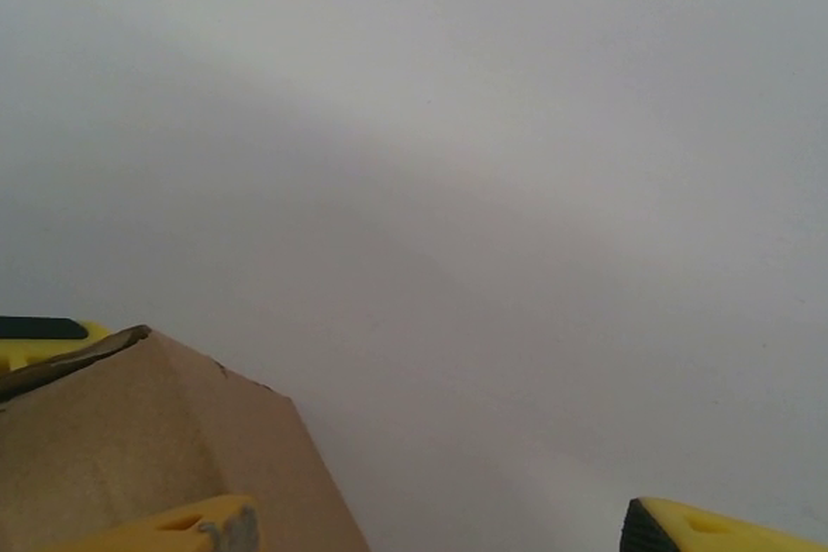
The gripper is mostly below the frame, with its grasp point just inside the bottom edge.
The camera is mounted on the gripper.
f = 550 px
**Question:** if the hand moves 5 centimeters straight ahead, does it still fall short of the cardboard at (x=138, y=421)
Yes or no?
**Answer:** No.

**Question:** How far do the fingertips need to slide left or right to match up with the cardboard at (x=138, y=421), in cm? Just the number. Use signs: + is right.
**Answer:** -6.0

